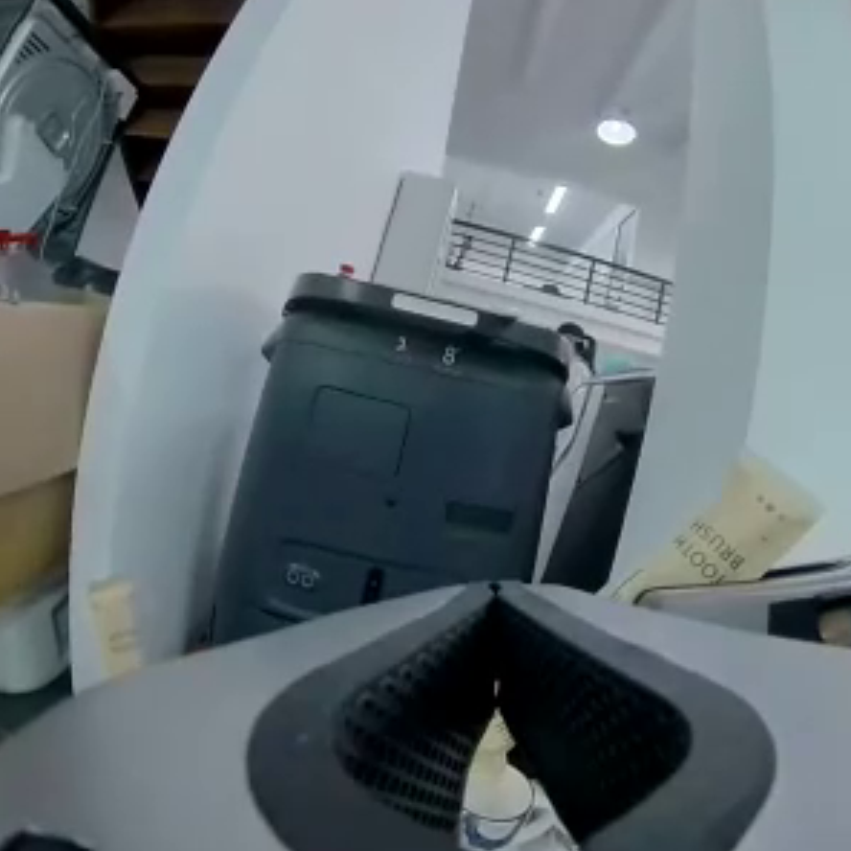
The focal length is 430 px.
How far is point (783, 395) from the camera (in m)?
0.41
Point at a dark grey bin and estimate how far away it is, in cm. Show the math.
Position in the image: (398, 458)
Endpoints: (249, 453), (541, 515)
Size in the image = √((541 - 249)² + (515 - 453)²) = 299 px
Physical size ≈ 50.9 cm
Depth = focal length · physical size / size in the image = 430 · 50.9 / 299 = 73.2 cm
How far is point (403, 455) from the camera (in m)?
0.67
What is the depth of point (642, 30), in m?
3.87
